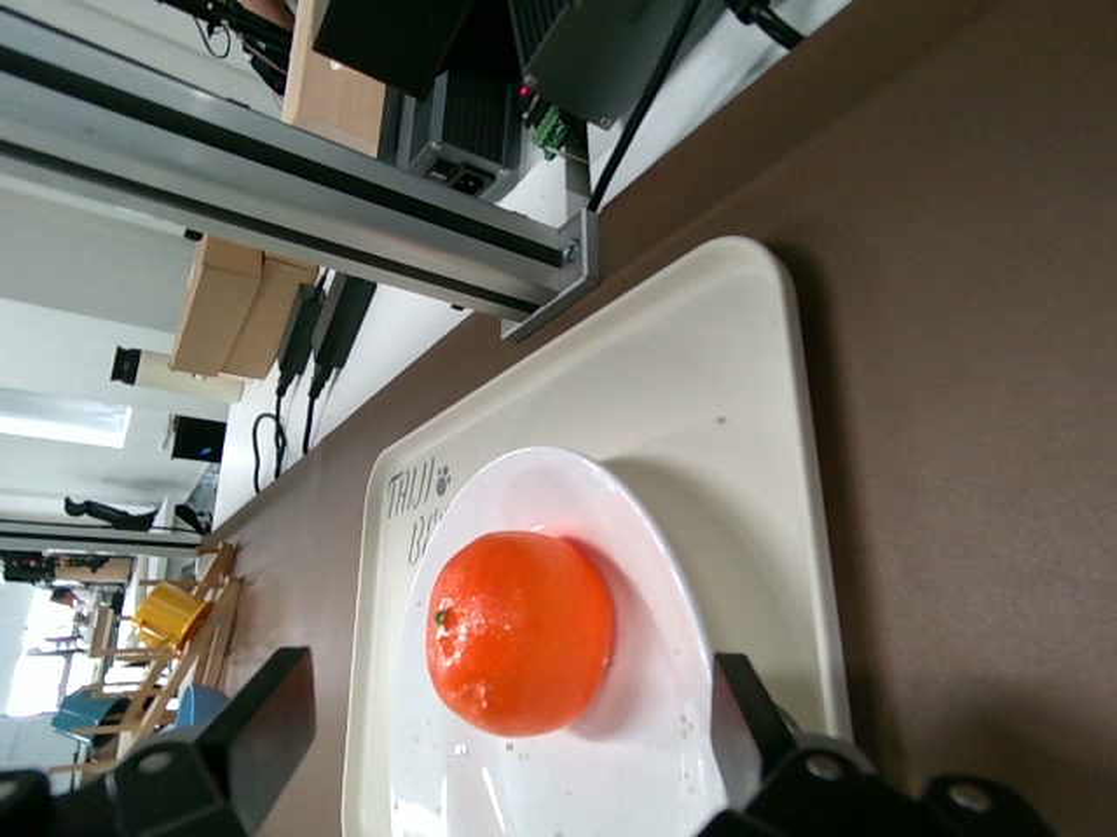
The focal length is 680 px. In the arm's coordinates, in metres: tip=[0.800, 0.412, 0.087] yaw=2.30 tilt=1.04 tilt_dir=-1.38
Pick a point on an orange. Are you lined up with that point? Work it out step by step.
Orange: pixel (520, 605)
Spot straight below the gripper: (754, 661)
Gap right in the picture ≈ -0.048 m
Gap up in the picture ≈ 0.019 m
Picture right, in the arm's axes = (cos(yaw), sin(yaw)) = (cos(2.30), sin(2.30)) = (-0.666, 0.746)
Picture up, in the arm's axes = (-sin(yaw), cos(yaw)) = (-0.746, -0.666)
Move = gap right * picture right + gap up * picture up = -0.048 * (-0.666, 0.746) + 0.019 * (-0.746, -0.666) = (0.018, -0.048) m
New position = tip + move = (0.800, 0.412) + (0.018, -0.048) = (0.818, 0.364) m
Distance to move = sqrt(0.018^2 + (-0.048)^2) = 0.051 m
Lined up (within 0.02 m)? 0.051 >= 0.02, so no
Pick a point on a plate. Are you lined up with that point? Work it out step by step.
Plate: pixel (634, 768)
Spot straight below the gripper: (754, 661)
Gap right in the picture ≈ -0.050 m
Gap up in the picture ≈ -0.035 m
Picture right, in the arm's axes = (cos(yaw), sin(yaw)) = (cos(2.30), sin(2.30)) = (-0.666, 0.746)
Picture up, in the arm's axes = (-sin(yaw), cos(yaw)) = (-0.746, -0.666)
Move = gap right * picture right + gap up * picture up = -0.050 * (-0.666, 0.746) + (-0.035) * (-0.746, -0.666) = (0.059, -0.014) m
New position = tip + move = (0.800, 0.412) + (0.059, -0.014) = (0.859, 0.398) m
Distance to move = sqrt(0.059^2 + (-0.014)^2) = 0.061 m
Lined up (within 0.02 m)? 0.061 >= 0.02, so no
